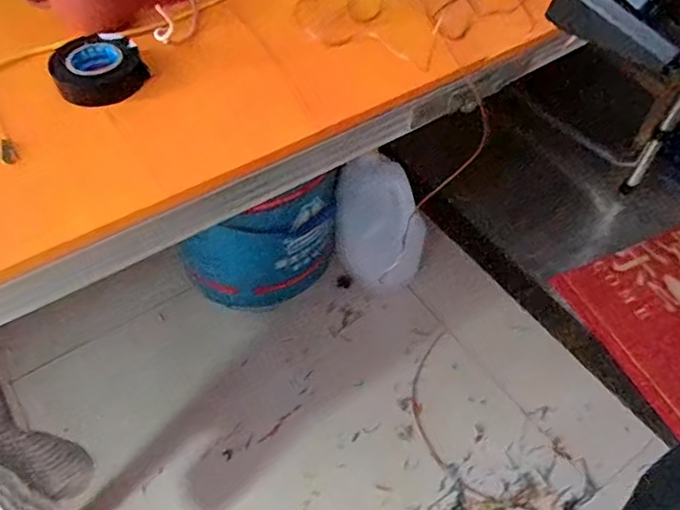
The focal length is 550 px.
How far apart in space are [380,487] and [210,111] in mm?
565

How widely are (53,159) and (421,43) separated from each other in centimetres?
27.4

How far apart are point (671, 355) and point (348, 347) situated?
1.557ft

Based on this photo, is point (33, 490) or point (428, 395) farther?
point (428, 395)

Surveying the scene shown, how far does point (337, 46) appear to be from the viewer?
42.5 cm

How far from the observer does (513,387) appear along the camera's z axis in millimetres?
825

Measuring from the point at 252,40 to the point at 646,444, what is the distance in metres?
0.725

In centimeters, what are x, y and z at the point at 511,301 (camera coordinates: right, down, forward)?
(27.8, 7.6, 90.0)

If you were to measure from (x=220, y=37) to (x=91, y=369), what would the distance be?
0.605 metres

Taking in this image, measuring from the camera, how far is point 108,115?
371 mm

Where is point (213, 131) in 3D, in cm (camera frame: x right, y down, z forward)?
(-8.6, -8.4, 37.5)

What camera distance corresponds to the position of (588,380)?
2.674 feet

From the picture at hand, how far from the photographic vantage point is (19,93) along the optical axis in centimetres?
37.6

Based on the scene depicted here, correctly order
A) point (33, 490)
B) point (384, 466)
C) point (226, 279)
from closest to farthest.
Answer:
point (33, 490)
point (384, 466)
point (226, 279)

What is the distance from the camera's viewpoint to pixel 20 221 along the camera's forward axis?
0.324 meters

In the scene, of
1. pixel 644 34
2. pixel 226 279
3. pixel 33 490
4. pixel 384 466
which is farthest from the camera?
pixel 226 279

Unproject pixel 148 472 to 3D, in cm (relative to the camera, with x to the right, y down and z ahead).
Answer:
(-26.1, 29.7, 75.0)

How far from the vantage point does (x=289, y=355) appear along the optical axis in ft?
2.778

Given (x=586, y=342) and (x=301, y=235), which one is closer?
(x=301, y=235)

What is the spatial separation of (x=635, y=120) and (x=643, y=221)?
18.1 cm

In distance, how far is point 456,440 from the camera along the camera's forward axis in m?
0.781

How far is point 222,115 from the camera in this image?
383mm

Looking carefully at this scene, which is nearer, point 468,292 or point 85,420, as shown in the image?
point 85,420
